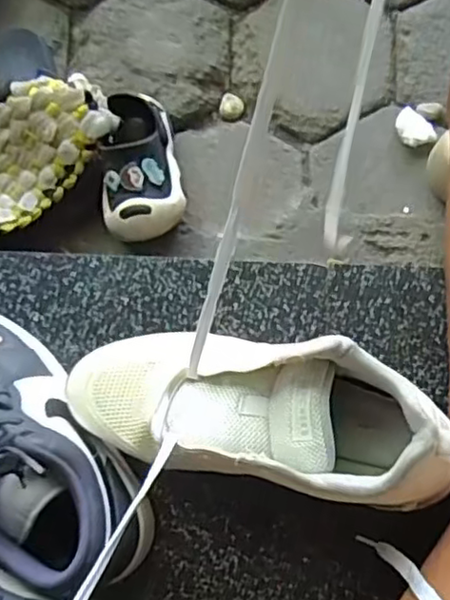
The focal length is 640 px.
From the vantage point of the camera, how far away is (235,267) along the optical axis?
56.0 centimetres

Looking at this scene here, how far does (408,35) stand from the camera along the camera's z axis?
2.470 ft

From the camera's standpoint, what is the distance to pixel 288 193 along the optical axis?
726 mm

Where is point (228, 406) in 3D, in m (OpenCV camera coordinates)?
(0.005, 0.074, 0.450)

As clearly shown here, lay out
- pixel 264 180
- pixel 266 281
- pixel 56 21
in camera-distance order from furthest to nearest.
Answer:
pixel 56 21 → pixel 264 180 → pixel 266 281

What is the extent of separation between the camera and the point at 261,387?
1.480 feet

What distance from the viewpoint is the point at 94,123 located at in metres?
0.698

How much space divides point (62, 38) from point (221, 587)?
2.175 feet

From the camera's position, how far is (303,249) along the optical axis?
70.2 centimetres

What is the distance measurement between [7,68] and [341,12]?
40.6 centimetres

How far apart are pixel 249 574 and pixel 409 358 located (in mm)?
216

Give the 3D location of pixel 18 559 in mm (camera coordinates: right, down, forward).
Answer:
(-132, 170, 445)

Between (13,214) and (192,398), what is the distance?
1.092ft

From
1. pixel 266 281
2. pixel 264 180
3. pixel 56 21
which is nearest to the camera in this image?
pixel 266 281

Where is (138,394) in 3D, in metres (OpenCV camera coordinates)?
(-0.061, 0.069, 0.485)

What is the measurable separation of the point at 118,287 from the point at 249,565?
0.255 meters

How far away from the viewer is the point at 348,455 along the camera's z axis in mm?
451

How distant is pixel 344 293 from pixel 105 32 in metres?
0.480

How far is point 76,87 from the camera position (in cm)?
69.6

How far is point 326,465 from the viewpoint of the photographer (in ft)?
1.351

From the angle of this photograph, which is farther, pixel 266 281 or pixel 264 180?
pixel 264 180
